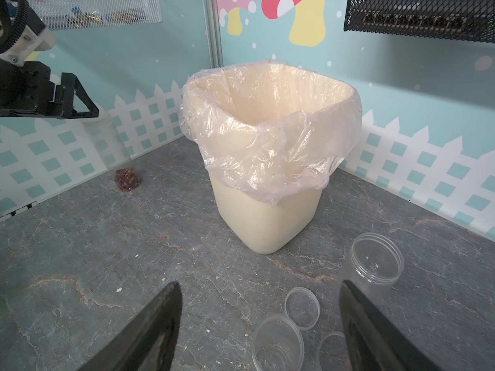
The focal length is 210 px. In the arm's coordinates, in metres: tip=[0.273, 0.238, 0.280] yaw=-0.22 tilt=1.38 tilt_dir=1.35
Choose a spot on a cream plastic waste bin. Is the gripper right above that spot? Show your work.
Cream plastic waste bin: at (268, 224)
Going straight down, the gripper lands: below the image
Gap right in the image ≈ 0.010 m
Gap up in the image ≈ 0.176 m
Image right, in the arm's axes = (cos(yaw), sin(yaw)) = (cos(-0.22), sin(-0.22)) = (0.976, -0.218)
Image up, in the arm's axes = (-sin(yaw), cos(yaw)) = (0.218, 0.976)
Move = gap right × image right + gap up × image up = 0.010 × (0.976, -0.218) + 0.176 × (0.218, 0.976) = (0.048, 0.170) m
Target = tip + move = (0.273, 0.238) + (0.048, 0.170) = (0.321, 0.408) m
Length of the move = √(0.048² + 0.170²) = 0.177 m
Lined up (within 0.02 m)? 0.177 ≥ 0.02, so no
